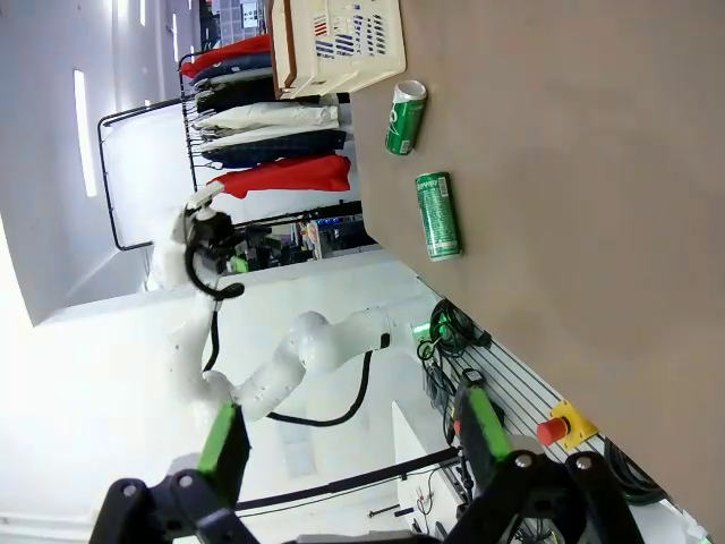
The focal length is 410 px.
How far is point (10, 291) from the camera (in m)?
1.670
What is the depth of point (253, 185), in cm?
194.1
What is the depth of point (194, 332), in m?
0.844
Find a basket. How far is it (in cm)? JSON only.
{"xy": [340, 40], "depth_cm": 61.5}
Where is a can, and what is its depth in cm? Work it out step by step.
Location: (404, 117)
Edge pixels: (390, 114), (421, 121)
Size in pixels = sqrt((421 - 390)**2 + (121 - 114)**2) = 32 px
Physical size ~ 5.3 cm
Distance = focal length * physical size / size in pixels = 410 * 5.3 / 32 = 67.9 cm
